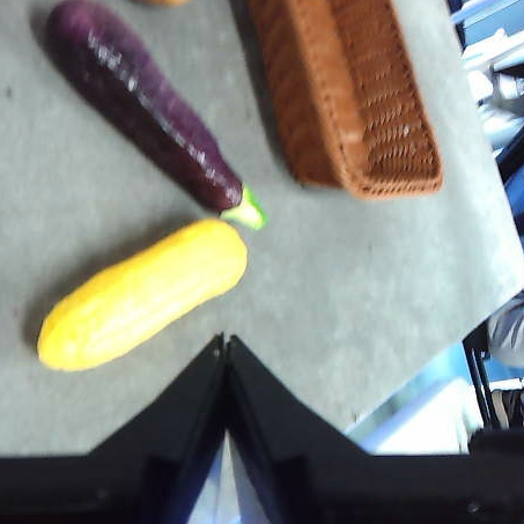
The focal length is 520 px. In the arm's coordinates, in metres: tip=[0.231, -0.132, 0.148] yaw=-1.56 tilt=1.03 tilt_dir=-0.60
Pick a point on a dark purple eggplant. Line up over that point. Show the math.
Dark purple eggplant: pixel (96, 50)
Where the gripper would land: (2, 407)
Offset right in the image ≈ 0.001 m
Offset up in the image ≈ 0.170 m
Image right, in the arm's axes = (cos(yaw), sin(yaw)) = (cos(-1.56), sin(-1.56)) = (0.011, -1.000)
Image up, in the arm's axes = (-sin(yaw), cos(yaw)) = (1.000, 0.011)
Move = offset right * image right + offset up * image up = 0.001 * (0.011, -1.000) + 0.170 * (1.000, 0.011) = (0.170, 0.001) m
Goal = tip + move = (0.231, -0.132) + (0.170, 0.001) = (0.401, -0.131) m
Distance to move = sqrt(0.170^2 + 0.001^2) = 0.170 m
Lined up to begin with (within 0.02 m)? 0.170 >= 0.02, so no
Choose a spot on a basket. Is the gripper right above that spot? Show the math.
Basket: pixel (353, 125)
Where the gripper would land: (2, 407)
Offset right in the image ≈ 0.285 m
Offset up in the image ≈ 0.285 m
Image right, in the arm's axes = (cos(yaw), sin(yaw)) = (cos(-1.56), sin(-1.56)) = (0.011, -1.000)
Image up, in the arm's axes = (-sin(yaw), cos(yaw)) = (1.000, 0.011)
Move = offset right * image right + offset up * image up = 0.285 * (0.011, -1.000) + 0.285 * (1.000, 0.011) = (0.288, -0.282) m
Goal = tip + move = (0.231, -0.132) + (0.288, -0.282) = (0.519, -0.414) m
Distance to move = sqrt(0.288^2 + (-0.282)^2) = 0.403 m
Lined up (within 0.02 m)? 0.403 >= 0.02, so no
